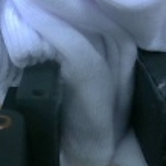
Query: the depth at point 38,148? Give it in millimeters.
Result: roughly 77 mm
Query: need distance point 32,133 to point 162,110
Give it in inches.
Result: roughly 1.2 in
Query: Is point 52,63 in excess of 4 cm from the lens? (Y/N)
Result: Y
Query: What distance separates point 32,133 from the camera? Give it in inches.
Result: roughly 3.0 in
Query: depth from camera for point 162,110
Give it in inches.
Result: roughly 3.0 in
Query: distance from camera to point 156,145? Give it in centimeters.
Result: roughly 8.1 cm
